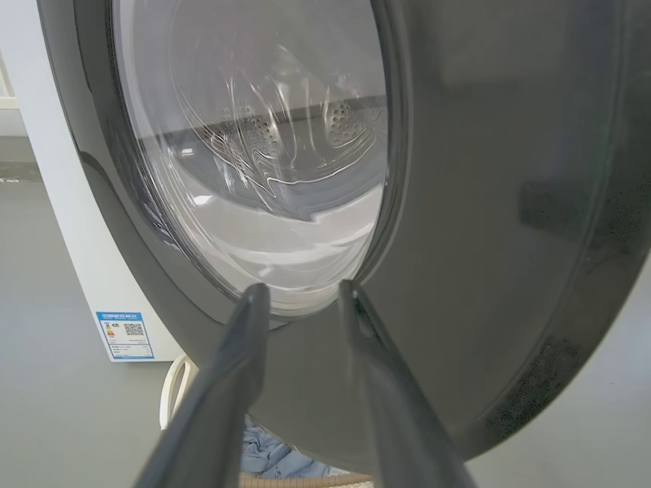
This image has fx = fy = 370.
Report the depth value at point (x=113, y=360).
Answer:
about 0.590 meters
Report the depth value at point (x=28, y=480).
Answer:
about 0.459 meters
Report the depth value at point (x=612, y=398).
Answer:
about 0.637 meters
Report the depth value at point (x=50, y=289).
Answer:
about 0.746 meters
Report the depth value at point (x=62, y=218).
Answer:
about 0.437 meters
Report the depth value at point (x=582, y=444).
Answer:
about 0.562 meters
